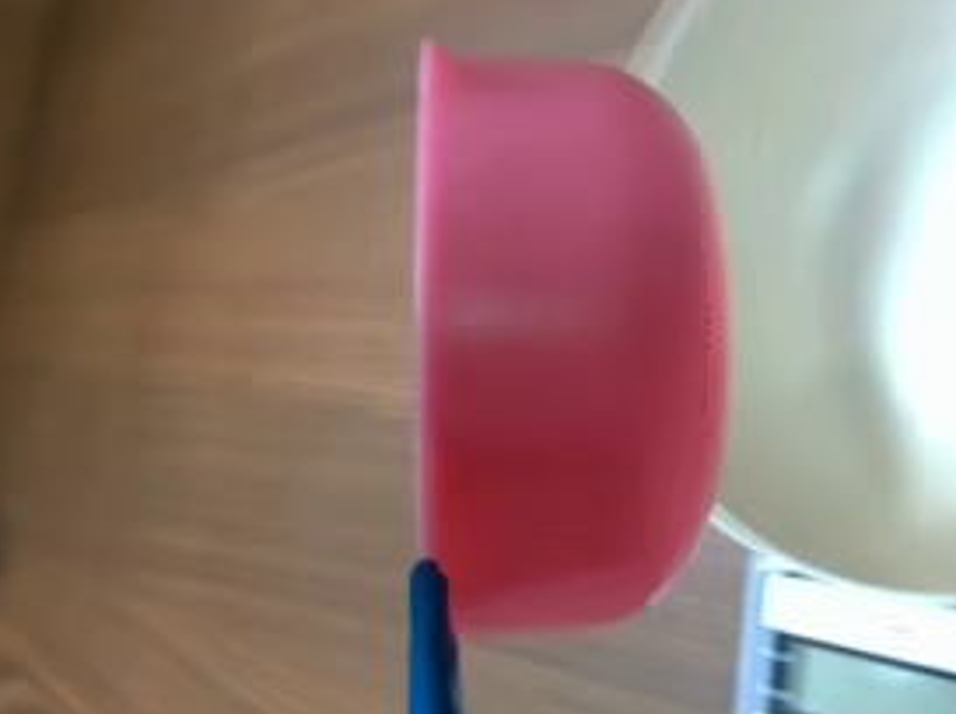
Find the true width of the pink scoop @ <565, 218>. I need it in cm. 3.1
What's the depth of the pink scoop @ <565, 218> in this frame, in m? 0.111
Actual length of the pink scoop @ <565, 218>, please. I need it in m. 0.059
